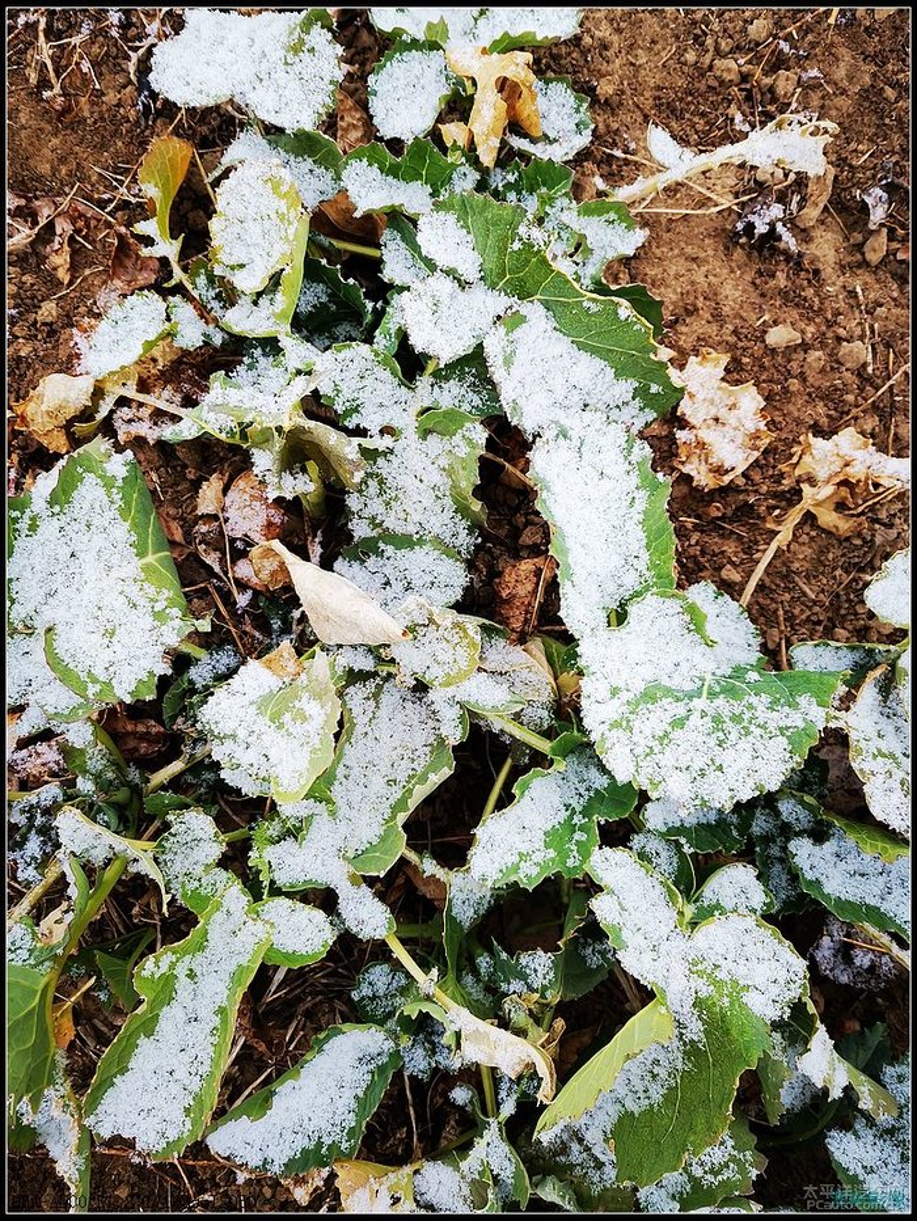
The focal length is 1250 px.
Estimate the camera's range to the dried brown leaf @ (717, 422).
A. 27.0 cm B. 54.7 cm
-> B
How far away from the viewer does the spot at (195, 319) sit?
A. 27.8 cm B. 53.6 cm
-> B
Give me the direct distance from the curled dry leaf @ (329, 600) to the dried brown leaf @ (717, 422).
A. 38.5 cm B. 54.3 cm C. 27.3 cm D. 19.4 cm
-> D
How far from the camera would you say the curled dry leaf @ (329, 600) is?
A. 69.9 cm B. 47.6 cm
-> B
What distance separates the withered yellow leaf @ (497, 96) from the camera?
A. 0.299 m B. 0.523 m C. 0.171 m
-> B
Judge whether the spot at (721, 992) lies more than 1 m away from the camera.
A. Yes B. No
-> B
